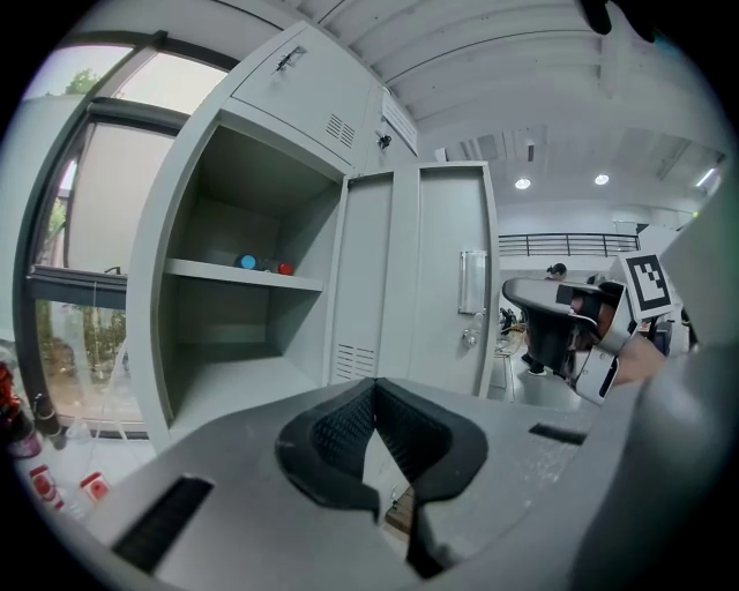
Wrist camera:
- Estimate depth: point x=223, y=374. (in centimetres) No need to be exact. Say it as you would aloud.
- twenty-eight centimetres
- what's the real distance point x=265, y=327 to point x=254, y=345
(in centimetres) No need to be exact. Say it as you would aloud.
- eight centimetres
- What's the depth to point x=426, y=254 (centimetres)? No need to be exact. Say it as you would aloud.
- twenty-five centimetres
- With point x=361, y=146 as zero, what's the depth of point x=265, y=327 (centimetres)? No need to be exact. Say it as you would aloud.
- twenty-three centimetres
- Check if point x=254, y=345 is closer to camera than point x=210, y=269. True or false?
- false
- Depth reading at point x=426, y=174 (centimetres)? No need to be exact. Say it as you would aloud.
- twenty-six centimetres
